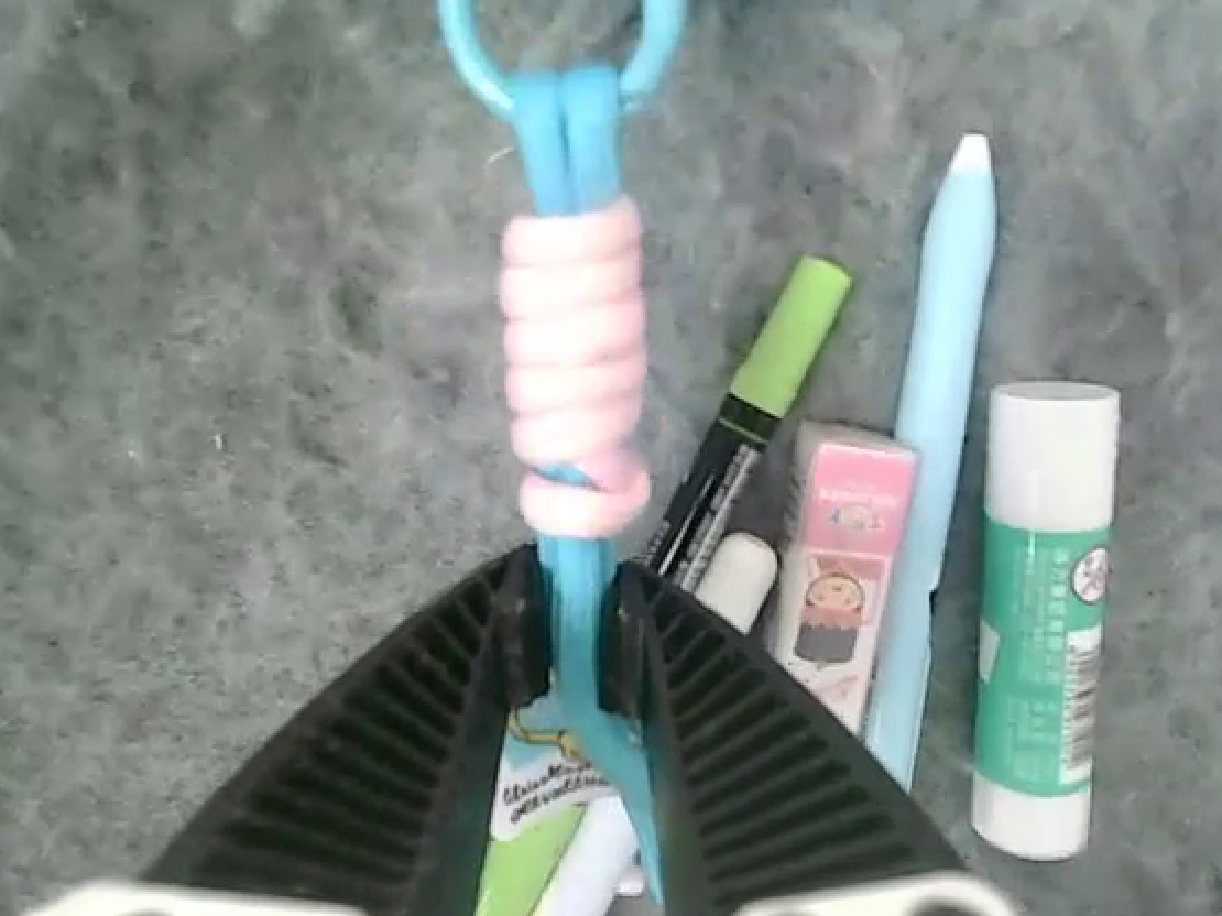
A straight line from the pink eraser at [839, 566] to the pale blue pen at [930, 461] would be 2.4 centimeters long.
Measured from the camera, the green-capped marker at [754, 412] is 16.1 centimeters away.
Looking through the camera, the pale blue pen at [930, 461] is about 16.4 centimeters away.
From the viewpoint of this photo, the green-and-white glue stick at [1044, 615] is 16.5 centimeters away.
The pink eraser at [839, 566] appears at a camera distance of 16.0 centimeters.
